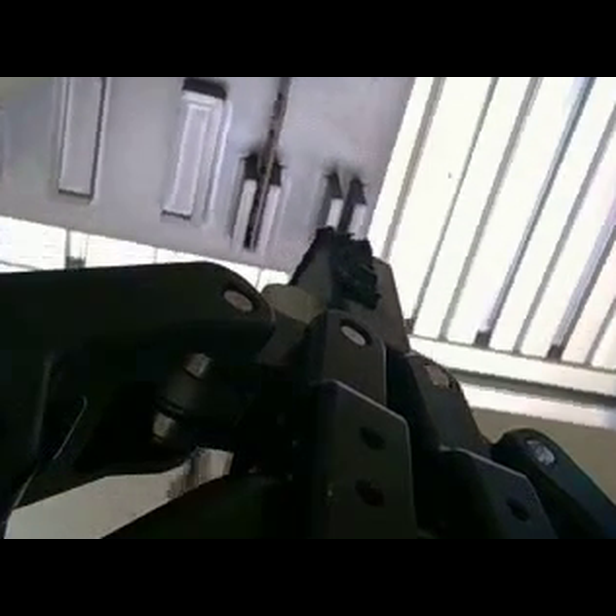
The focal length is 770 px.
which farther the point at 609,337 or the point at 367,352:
point at 609,337
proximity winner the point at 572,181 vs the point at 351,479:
point at 351,479
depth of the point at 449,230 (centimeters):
35.1
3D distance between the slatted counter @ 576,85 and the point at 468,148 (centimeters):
5.1
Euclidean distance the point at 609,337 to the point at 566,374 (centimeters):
2.9
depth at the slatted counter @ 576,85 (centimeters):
32.2
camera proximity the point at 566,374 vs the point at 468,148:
point at 468,148
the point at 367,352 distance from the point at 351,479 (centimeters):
3.7
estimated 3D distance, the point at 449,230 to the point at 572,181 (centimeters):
5.8
